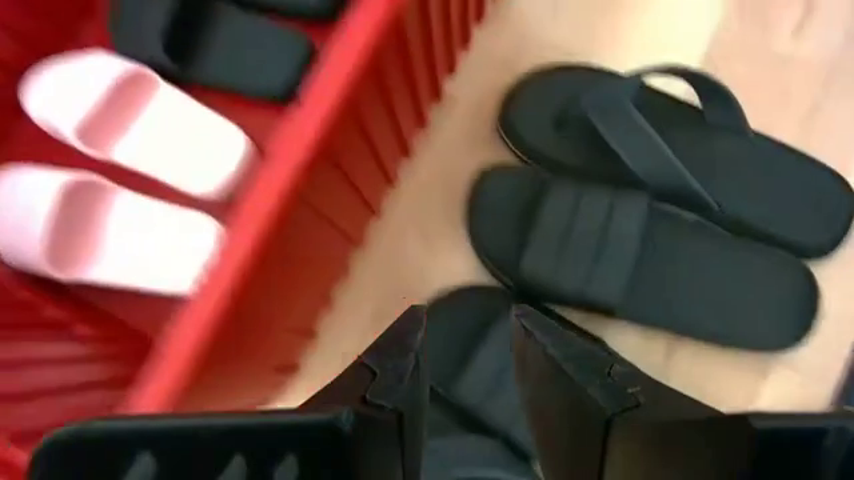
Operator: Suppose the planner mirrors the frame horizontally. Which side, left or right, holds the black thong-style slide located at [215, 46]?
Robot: right
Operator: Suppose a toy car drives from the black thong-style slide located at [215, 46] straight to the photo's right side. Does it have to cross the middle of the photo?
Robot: yes
